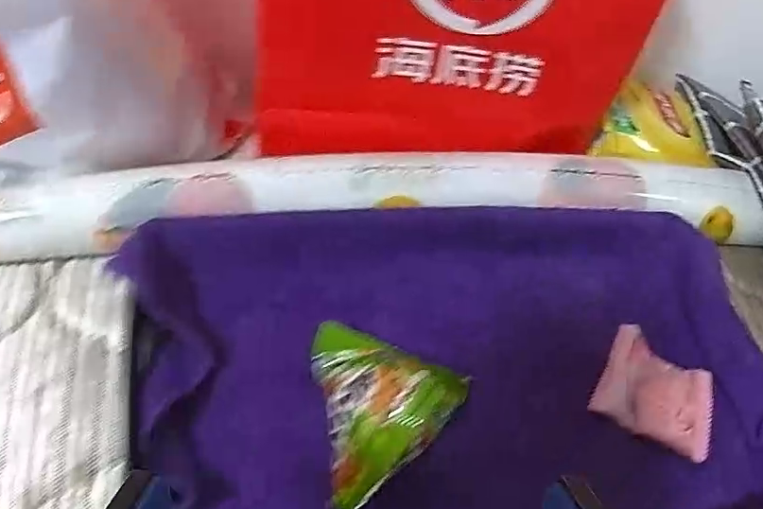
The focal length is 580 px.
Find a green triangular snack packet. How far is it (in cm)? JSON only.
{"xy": [379, 417], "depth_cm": 21.9}
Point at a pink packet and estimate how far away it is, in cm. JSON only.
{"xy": [653, 394], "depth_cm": 26.9}
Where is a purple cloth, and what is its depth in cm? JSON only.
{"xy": [441, 346], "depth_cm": 29.4}
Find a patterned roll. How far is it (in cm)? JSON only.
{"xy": [251, 200], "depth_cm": 28.6}
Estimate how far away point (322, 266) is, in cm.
30.4
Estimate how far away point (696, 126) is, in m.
0.42
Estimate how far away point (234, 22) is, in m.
0.36
